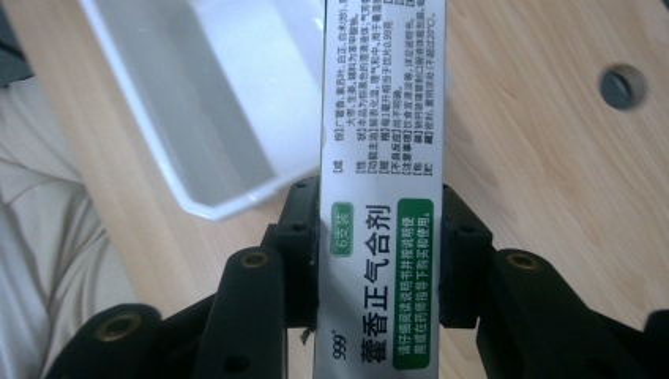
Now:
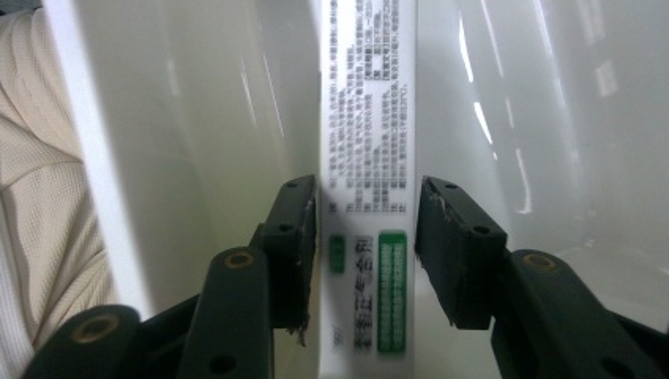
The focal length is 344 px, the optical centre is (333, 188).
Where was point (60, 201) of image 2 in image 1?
[53, 204]
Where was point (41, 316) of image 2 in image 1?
[51, 289]
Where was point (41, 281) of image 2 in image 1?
[48, 263]
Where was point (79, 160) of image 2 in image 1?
[62, 179]
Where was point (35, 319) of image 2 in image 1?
[46, 292]
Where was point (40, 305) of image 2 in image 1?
[48, 281]
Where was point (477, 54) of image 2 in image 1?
[305, 50]
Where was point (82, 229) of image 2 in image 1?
[73, 223]
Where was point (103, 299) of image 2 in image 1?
[97, 268]
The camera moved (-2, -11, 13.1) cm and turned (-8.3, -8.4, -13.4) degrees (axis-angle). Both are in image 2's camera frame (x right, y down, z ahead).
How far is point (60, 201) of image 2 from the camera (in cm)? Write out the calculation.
Match in image 1: (53, 204)
Lens distortion: small
Corrected for the turn = (53, 204) rotated by (8.3, 8.4, 13.4) degrees = (133, 101)
Parallax in y = 101 - 201 = -100 px
Pixels from centre = 101 - 188 = -87 px
Depth = (focal length × move down - pixels from centre × move ahead) / parallax = (344 × (-11) - (-87) × 13.1) / (-100) = (-3784 - (-1139.7)) / (-100) = -2644.3 / (-100) = 26.4 cm
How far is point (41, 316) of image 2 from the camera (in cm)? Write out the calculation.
Match in image 1: (51, 289)
Lens distortion: small
Corrected for the turn = (51, 289) rotated by (8.3, 8.4, 13.4) degrees = (122, 176)
Parallax in y = 176 - 316 = -140 px
Pixels from centre = 176 - 188 = -12 px
Depth = (focal length × move down - pixels from centre × move ahead) / parallax = (344 × (-11) - (-12) × 13.1) / (-140) = (-3784 - (-157.2)) / (-140) = -3626.8 / (-140) = 25.9 cm
